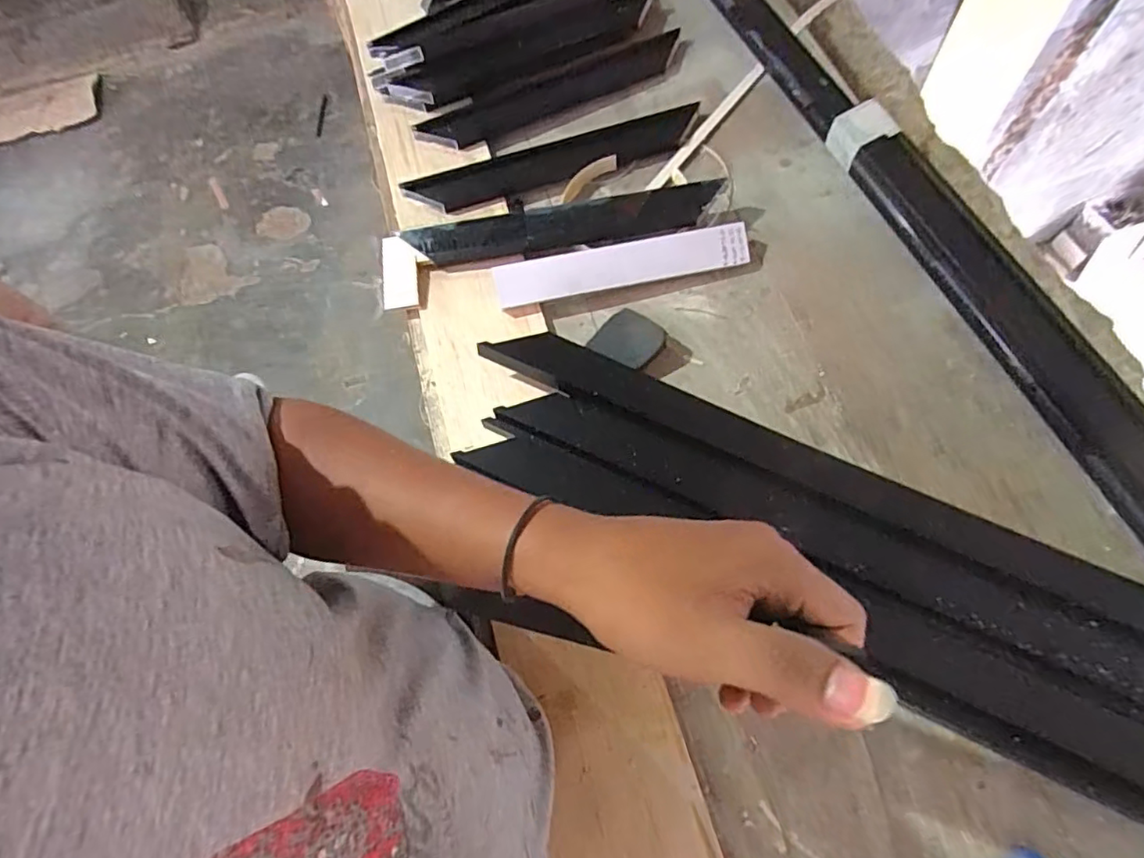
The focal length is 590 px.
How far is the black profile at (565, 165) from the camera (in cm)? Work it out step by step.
Opposite edges: (405, 195), (697, 116)
Physical span ≈ 36.3 cm
Span in pixels = sqrt((697 - 405)^2 + (195 - 116)^2) = 302 px
Distance from the camera = focal length * physical span / span in pixels = 590 * 36.3 / 302 = 70.9 cm
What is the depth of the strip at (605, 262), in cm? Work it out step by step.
Opposite edges: (495, 289), (747, 242)
Physical span ≈ 27.6 cm
Span in pixels = sqrt((747 - 495)^2 + (289 - 242)^2) = 256 px
Distance from the camera = focal length * physical span / span in pixels = 590 * 27.6 / 256 = 63.6 cm
